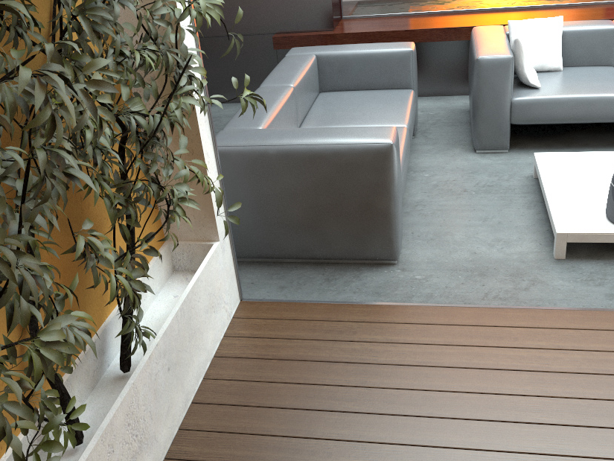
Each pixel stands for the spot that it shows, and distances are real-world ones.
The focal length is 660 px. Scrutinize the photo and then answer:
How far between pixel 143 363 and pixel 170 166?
657 mm

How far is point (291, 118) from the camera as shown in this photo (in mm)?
3869

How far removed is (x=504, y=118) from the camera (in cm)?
427

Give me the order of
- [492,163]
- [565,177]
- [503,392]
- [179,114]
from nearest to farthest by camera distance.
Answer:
1. [179,114]
2. [503,392]
3. [565,177]
4. [492,163]

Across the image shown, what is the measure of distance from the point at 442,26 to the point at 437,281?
288 centimetres

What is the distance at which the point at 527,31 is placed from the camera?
14.8ft

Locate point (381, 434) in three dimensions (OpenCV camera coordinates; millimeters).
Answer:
(260, 712, 2323)

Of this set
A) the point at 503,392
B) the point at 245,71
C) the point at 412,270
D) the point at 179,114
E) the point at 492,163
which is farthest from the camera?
the point at 245,71

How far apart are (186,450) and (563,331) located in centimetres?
156

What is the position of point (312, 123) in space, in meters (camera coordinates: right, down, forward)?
(0.04, -0.68, 4.14)

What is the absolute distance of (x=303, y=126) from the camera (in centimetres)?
413

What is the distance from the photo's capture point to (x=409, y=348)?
2.71 meters

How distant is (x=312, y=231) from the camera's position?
3.27 m

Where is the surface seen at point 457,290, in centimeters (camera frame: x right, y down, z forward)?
(70, 28, 306)

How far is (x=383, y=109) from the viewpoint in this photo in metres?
4.22

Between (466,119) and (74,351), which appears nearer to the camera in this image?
(74,351)

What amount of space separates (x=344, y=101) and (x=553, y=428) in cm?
273

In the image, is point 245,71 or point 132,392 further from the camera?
point 245,71

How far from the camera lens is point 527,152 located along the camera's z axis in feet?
14.3

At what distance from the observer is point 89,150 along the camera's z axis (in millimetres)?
1845

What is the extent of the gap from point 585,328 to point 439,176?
166 cm

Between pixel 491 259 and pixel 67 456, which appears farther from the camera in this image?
pixel 491 259

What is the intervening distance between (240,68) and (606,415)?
174 inches
